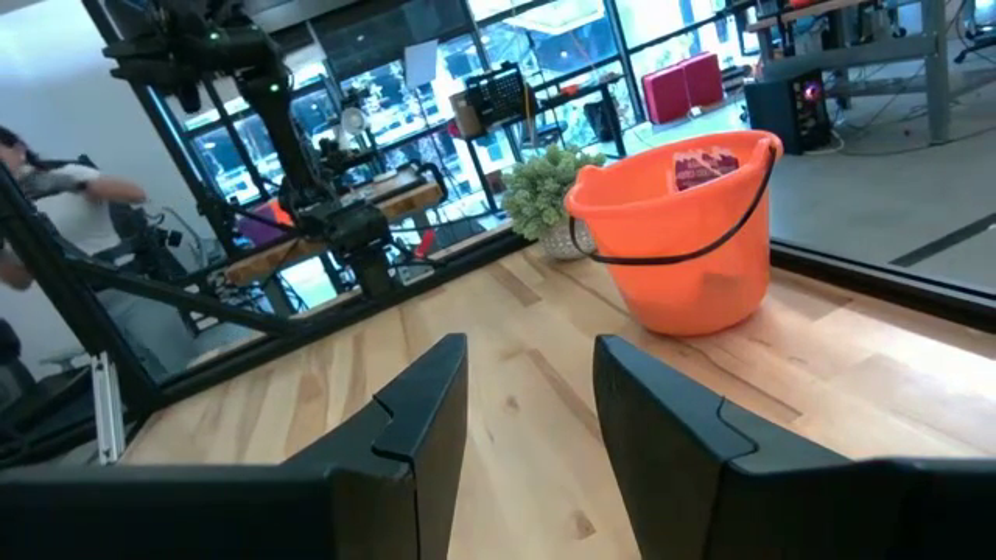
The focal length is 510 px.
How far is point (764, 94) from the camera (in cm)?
336.4
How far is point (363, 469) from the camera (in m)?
0.057
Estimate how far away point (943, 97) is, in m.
2.663
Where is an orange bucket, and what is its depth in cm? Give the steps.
Pixel: (679, 238)
Edges: (593, 258), (767, 221)
Size in the image = sqrt((767 - 593)^2 + (258 - 221)^2) = 178 px
Real size ≈ 12.8 cm
Distance from the camera = focal length * real size / size in the image = 510 * 12.8 / 178 = 36.7 cm
